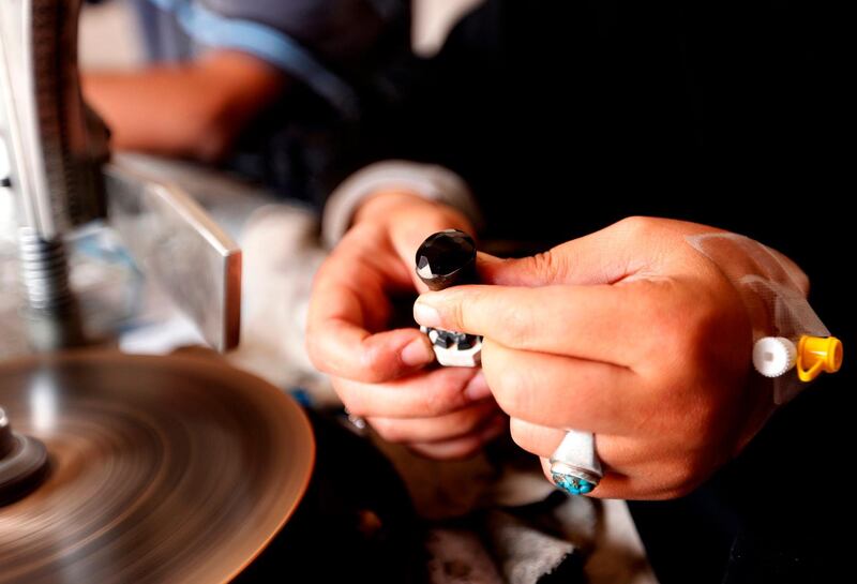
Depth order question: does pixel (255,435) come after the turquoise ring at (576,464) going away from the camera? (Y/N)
Y

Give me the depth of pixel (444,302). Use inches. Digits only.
15.4

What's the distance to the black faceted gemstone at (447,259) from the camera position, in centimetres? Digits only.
38.6

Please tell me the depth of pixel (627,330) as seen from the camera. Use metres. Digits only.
0.358

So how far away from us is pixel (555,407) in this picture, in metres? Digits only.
0.366

